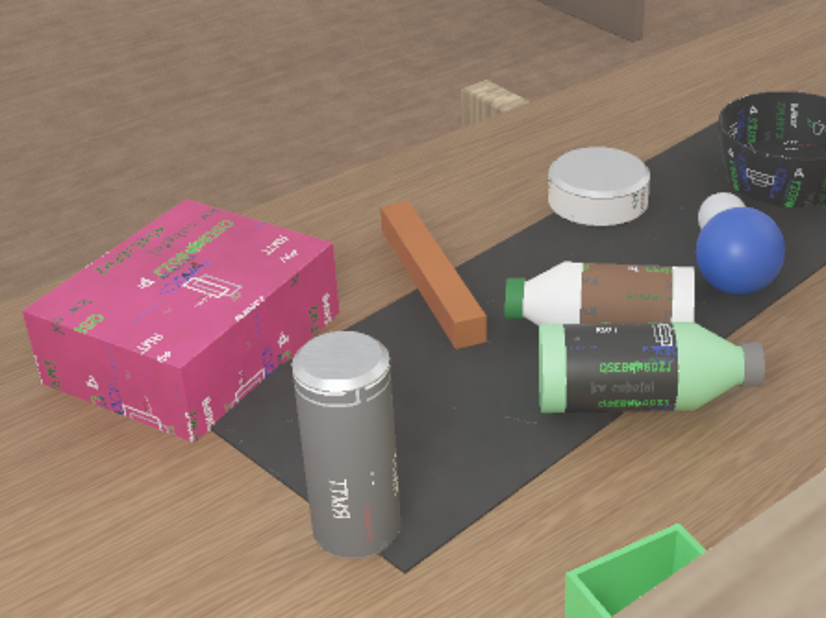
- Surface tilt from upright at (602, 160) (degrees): 90
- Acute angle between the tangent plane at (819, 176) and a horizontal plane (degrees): 78
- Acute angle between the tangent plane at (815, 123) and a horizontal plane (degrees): 78
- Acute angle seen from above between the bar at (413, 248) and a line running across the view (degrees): 71
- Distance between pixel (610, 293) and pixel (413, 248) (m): 0.18
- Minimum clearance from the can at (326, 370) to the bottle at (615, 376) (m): 0.12
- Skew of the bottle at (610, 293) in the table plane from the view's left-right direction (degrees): 8
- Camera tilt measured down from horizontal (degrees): 35
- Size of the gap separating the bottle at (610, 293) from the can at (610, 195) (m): 0.12
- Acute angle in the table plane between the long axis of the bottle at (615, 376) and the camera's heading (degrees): 87
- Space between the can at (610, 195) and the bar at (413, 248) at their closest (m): 0.12
